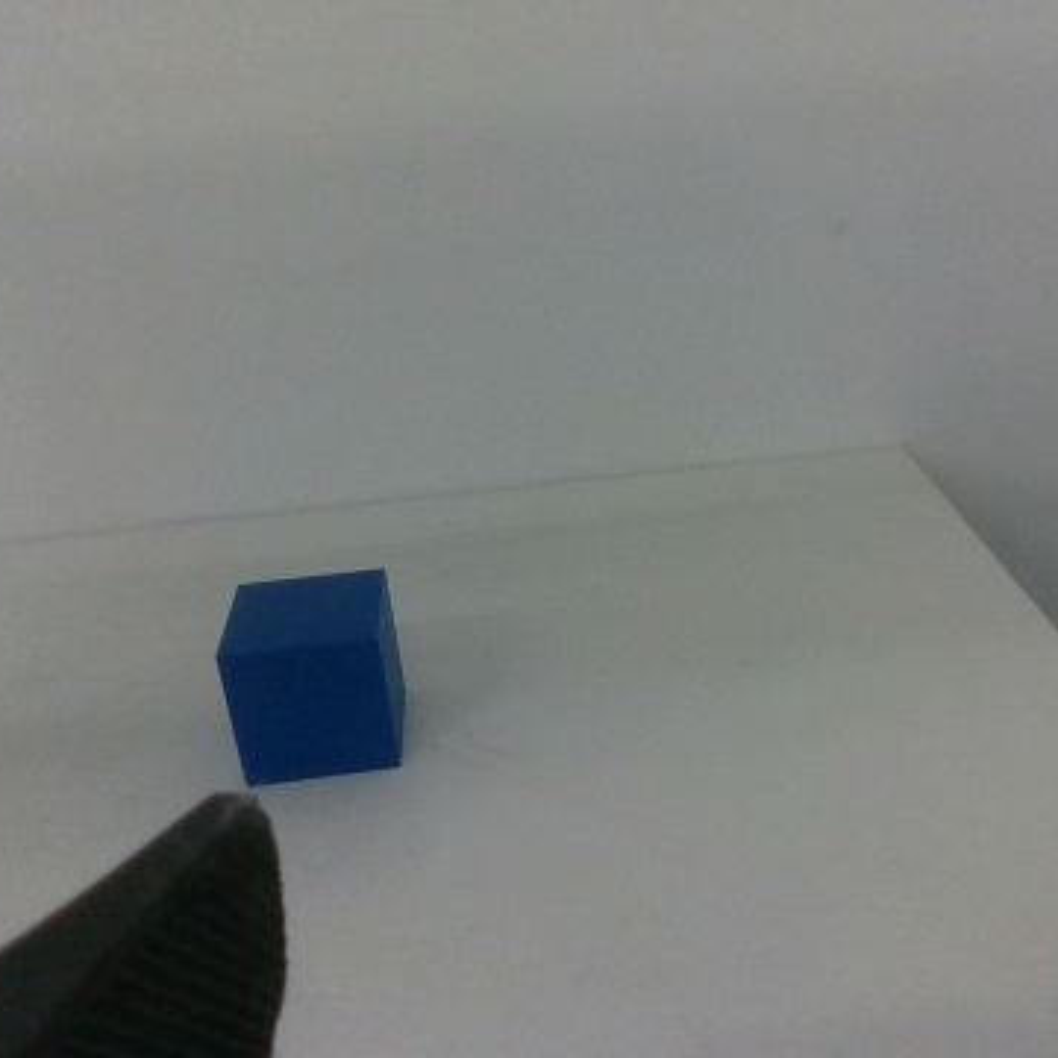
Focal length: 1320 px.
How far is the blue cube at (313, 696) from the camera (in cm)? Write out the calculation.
True size ≈ 6.8 cm
Endpoints: (298, 580), (324, 775)
Apparent size = √((324 − 298)² + (775 − 580)²) = 197 px
Depth = focal length × true size ÷ apparent size = 1320 × 6.8 ÷ 197 = 45.6 cm
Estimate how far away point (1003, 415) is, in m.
0.680
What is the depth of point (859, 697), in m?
0.472
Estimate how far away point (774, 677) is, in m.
0.489
